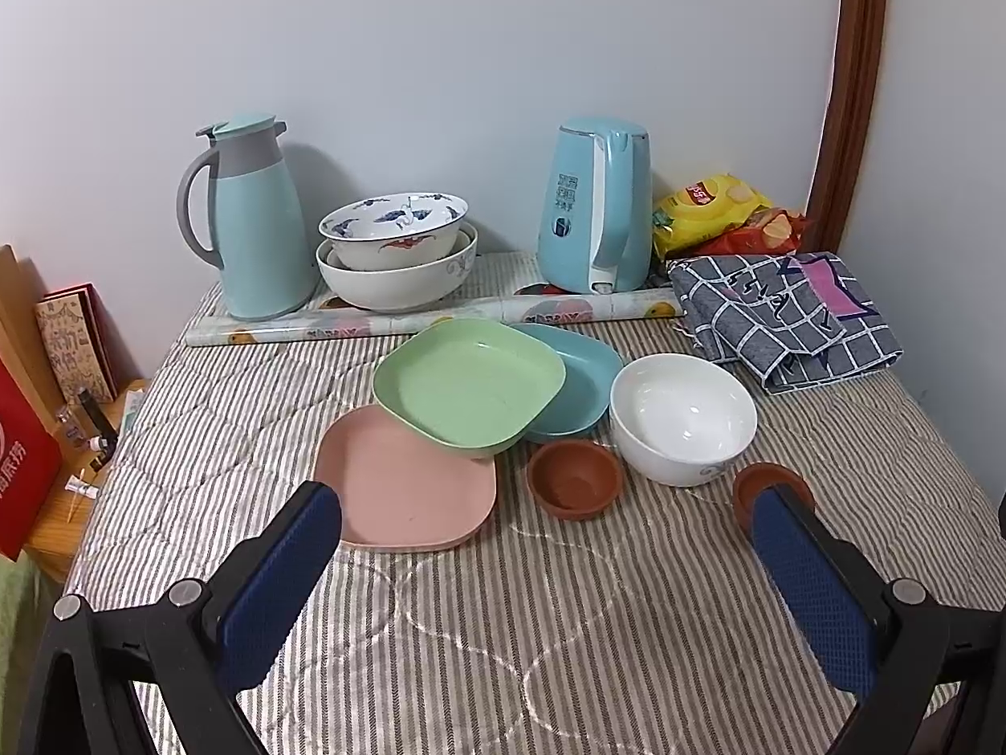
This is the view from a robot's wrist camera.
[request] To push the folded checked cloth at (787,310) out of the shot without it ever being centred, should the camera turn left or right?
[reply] left
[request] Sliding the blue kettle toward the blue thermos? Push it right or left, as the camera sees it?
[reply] left
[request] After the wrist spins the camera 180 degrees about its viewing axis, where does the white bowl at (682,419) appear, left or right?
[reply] left
